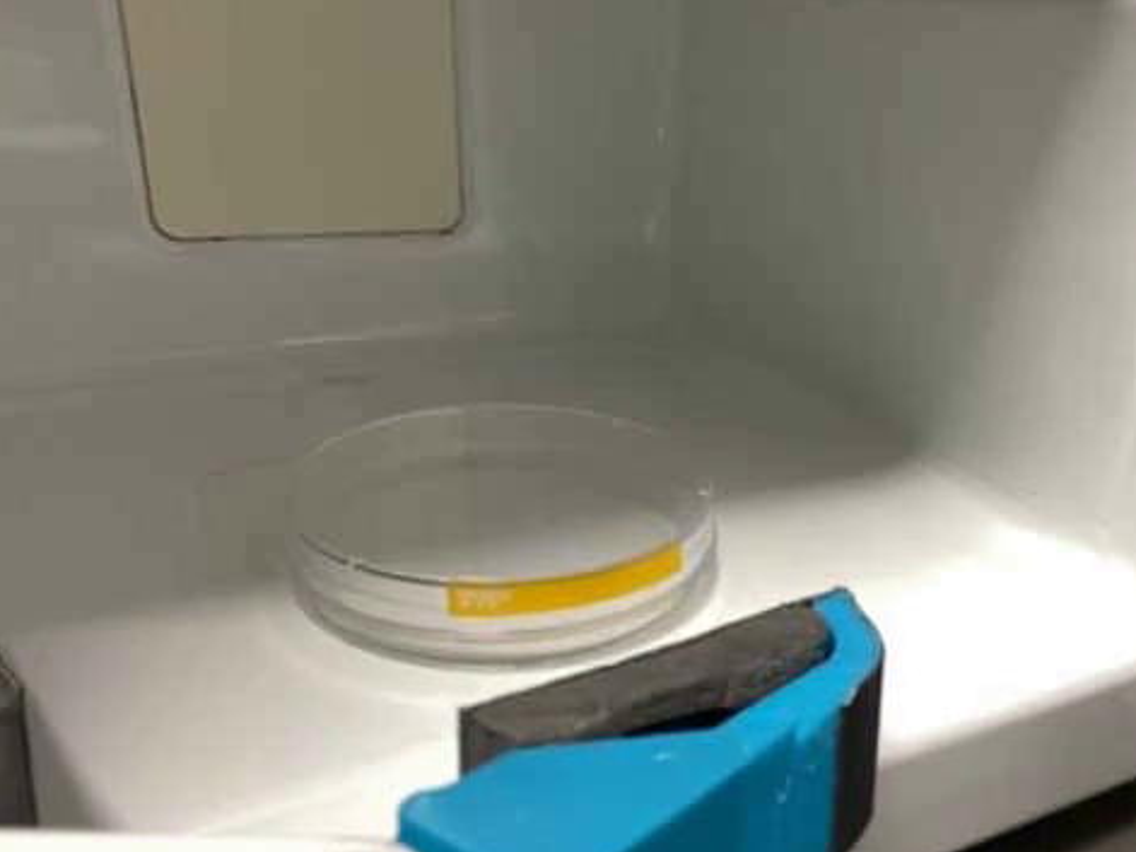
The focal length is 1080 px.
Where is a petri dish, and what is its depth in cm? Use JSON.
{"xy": [459, 532], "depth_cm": 25.2}
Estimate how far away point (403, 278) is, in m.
0.395
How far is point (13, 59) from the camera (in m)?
0.317
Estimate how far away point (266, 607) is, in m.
0.233
